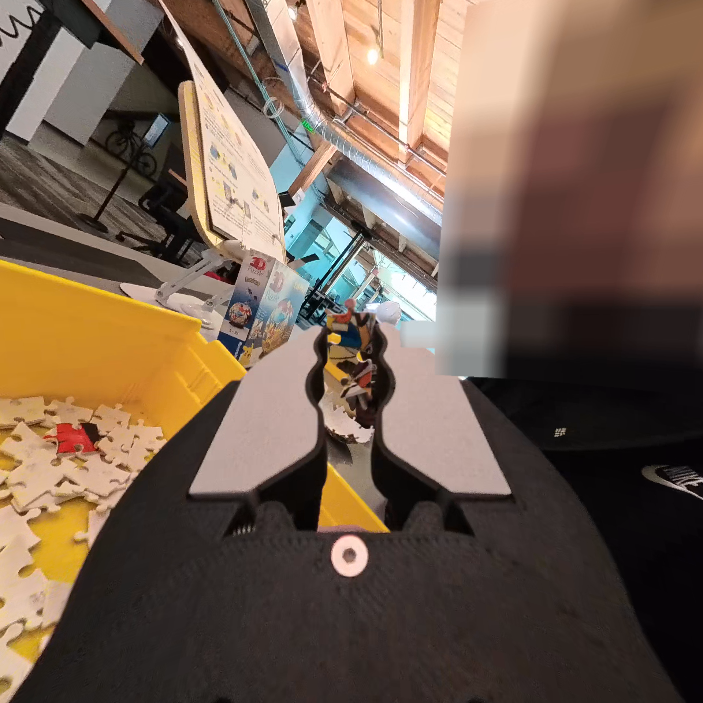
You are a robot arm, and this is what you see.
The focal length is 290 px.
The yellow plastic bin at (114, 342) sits 24.5 cm from the camera.
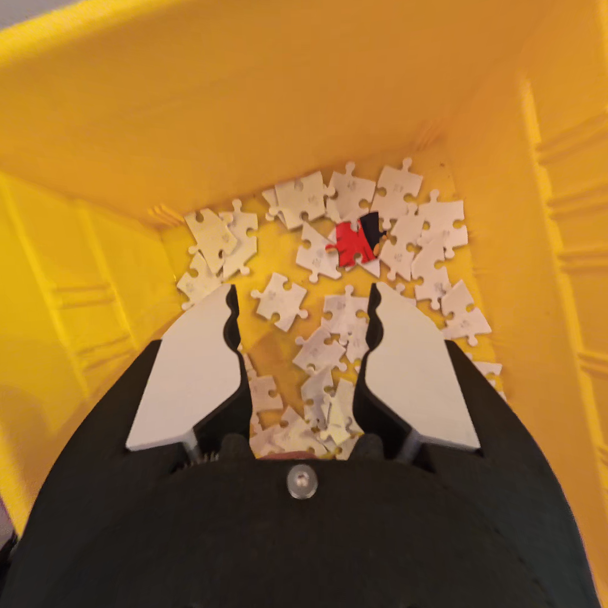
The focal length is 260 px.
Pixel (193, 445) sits 6.1 cm from the camera.
